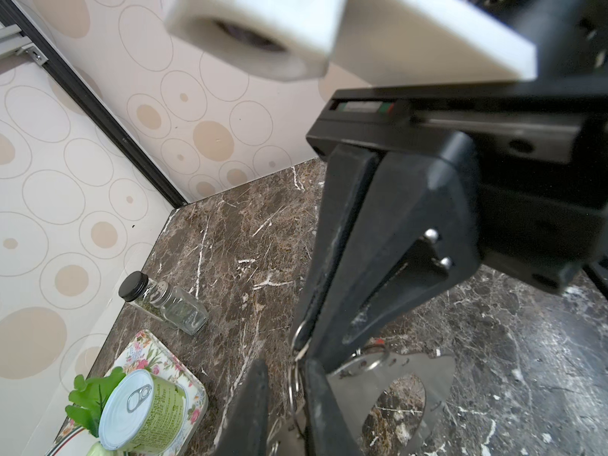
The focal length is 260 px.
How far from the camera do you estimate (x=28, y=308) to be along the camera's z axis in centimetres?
40.1

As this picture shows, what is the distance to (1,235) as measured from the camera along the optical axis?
1.268ft

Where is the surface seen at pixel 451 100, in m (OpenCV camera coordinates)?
(0.045, -0.037, 0.083)

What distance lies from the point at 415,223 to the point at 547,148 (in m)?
0.04

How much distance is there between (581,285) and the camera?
0.26m

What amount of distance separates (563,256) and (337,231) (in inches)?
2.78

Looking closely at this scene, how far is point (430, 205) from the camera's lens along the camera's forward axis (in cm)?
7.7

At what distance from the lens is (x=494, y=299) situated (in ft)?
0.91

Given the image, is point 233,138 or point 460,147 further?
point 233,138

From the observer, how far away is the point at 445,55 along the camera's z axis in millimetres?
67

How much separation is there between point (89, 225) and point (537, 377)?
2.403ft

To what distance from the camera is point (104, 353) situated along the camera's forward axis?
44.4 cm

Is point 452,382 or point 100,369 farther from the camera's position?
point 100,369

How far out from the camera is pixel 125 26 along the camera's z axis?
1.534 ft

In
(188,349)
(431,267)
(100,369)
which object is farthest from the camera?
(100,369)

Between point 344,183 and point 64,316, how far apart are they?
61.0cm

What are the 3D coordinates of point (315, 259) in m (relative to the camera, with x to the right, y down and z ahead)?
(0.004, 0.012, 0.100)
